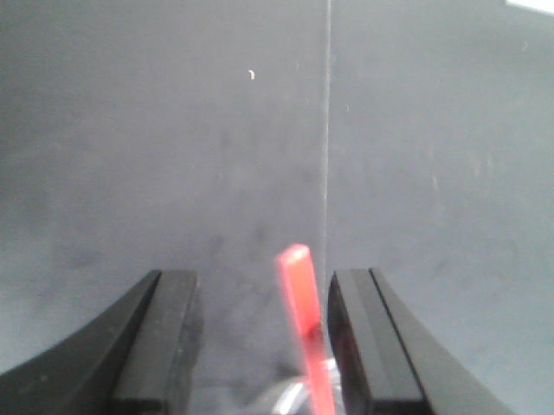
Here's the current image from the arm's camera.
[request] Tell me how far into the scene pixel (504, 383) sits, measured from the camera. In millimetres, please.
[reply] 213
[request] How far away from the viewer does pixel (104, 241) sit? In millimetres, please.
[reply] 207
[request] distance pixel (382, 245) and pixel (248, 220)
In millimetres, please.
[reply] 75
